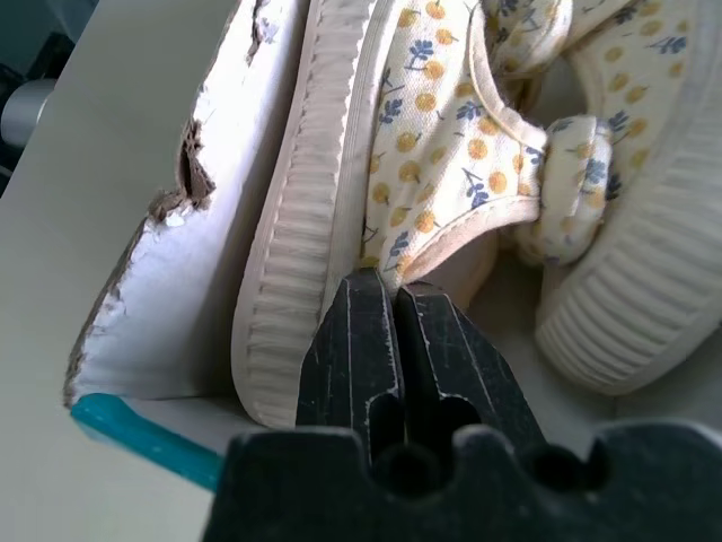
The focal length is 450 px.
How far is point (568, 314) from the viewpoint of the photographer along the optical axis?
0.375 feet

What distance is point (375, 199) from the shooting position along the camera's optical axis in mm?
103

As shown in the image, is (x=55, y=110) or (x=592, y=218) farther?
(x=55, y=110)

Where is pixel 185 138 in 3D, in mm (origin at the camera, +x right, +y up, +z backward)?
(-34, 27, -89)

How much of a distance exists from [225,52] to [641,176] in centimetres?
9.9

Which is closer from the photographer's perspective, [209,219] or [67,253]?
[209,219]

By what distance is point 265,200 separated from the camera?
4.25 inches

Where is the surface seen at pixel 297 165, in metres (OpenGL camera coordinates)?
(-0.014, 0.025, -0.108)

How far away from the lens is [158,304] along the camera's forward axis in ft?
0.289

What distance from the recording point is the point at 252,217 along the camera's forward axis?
0.366ft

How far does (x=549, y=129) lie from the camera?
4.31 inches

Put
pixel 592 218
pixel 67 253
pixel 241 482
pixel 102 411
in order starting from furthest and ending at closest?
1. pixel 67 253
2. pixel 592 218
3. pixel 102 411
4. pixel 241 482

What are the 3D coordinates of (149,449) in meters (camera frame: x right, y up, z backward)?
(-0.034, -0.030, -0.073)

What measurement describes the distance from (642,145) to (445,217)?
0.054 meters

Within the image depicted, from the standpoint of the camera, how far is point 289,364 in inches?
4.27

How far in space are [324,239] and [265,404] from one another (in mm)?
44

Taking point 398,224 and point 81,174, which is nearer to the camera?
point 398,224

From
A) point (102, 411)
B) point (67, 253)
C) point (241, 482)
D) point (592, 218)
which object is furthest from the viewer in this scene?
point (67, 253)

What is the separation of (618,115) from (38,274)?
19.0cm

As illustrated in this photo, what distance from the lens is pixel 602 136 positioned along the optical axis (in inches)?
4.12

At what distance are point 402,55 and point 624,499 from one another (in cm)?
9.7

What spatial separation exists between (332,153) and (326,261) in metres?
0.026

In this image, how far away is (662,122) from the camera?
105 mm
